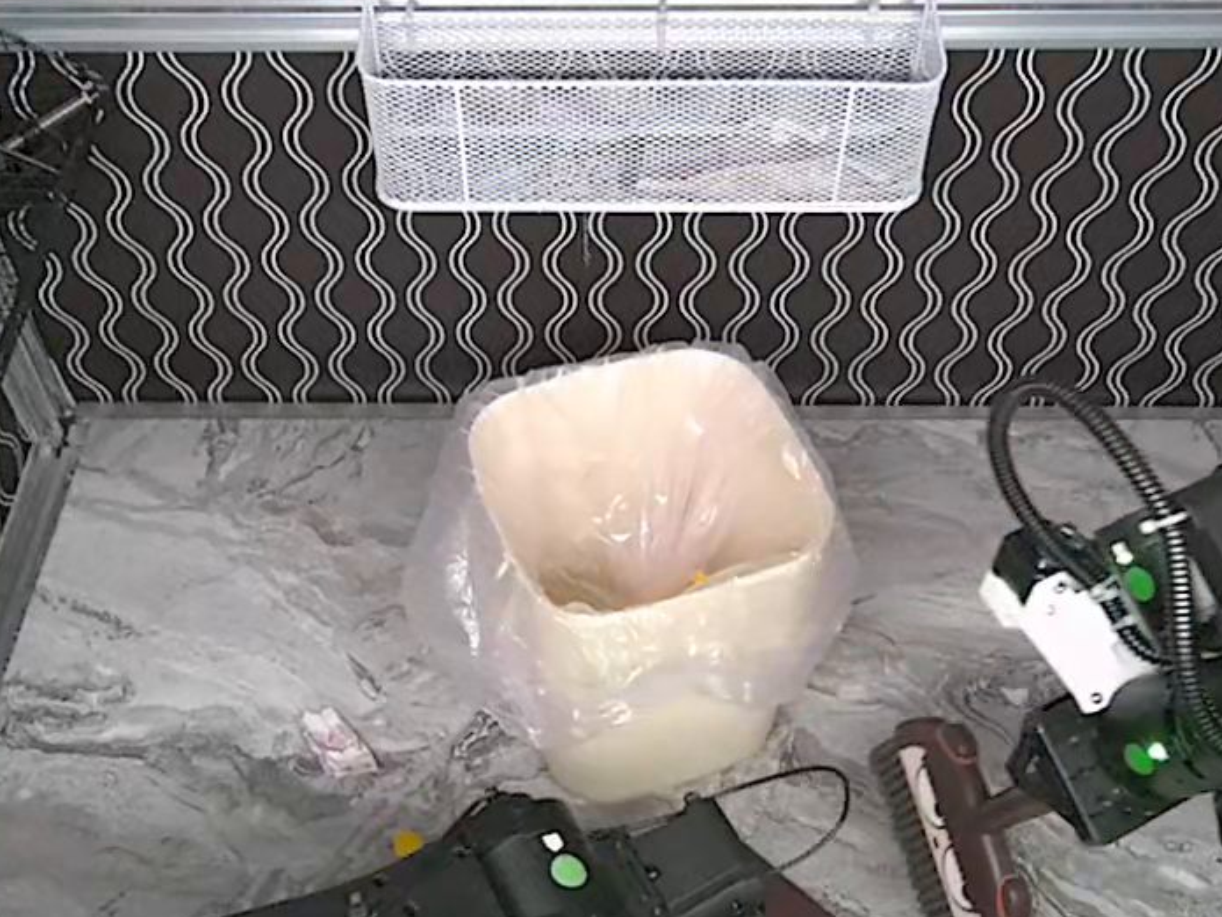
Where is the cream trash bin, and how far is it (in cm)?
(661, 520), 95.0 cm
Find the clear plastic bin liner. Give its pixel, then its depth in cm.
(641, 557), 96.1 cm
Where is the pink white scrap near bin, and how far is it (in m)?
(339, 747), 0.997 m
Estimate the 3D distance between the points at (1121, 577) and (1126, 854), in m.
0.487
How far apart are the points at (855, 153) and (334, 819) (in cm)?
60.5
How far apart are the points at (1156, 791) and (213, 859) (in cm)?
65.9
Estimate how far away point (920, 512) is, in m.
1.165
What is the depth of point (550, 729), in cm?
81.5
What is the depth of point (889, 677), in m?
1.049
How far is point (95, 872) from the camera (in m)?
0.945
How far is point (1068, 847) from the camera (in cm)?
95.8
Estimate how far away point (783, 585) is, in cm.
78.9
